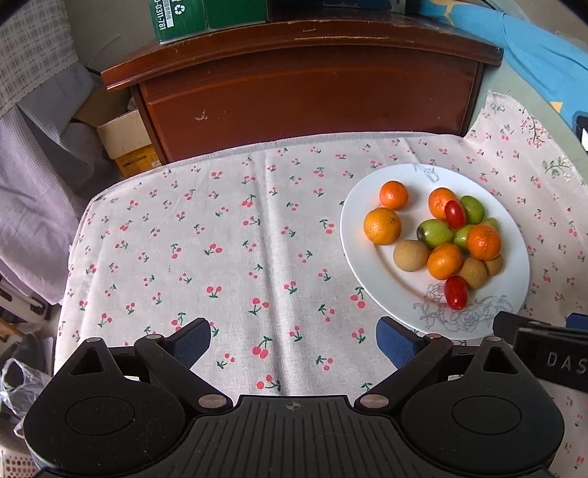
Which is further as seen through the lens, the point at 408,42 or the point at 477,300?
the point at 408,42

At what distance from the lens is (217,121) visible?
11.69 inches

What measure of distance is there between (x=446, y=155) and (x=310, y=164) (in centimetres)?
19.2

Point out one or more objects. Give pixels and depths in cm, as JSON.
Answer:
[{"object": "cherry-print cloth", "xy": [219, 239], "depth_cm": 26.3}, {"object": "brown wooden cabinet", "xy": [301, 94], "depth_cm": 28.9}, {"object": "white plate", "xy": [352, 235], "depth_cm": 24.0}]

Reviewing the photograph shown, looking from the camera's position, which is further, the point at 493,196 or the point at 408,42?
the point at 493,196

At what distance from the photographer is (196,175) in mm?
324

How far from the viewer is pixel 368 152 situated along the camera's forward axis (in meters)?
0.333

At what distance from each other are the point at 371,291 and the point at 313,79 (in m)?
0.234

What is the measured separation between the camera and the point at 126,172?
0.454 meters

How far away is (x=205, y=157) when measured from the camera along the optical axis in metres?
0.331

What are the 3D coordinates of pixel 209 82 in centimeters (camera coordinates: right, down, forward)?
(-9.0, -16.9, 25.4)

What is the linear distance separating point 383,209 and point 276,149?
0.172 meters

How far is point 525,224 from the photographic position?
0.824 ft

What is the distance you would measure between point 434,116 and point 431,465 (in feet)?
1.334

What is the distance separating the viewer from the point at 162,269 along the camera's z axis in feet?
0.806

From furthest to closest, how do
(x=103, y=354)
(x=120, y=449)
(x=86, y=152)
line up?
(x=86, y=152), (x=103, y=354), (x=120, y=449)

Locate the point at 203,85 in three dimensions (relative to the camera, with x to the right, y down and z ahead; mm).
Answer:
(-97, -168, 255)

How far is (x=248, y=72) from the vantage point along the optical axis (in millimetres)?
254
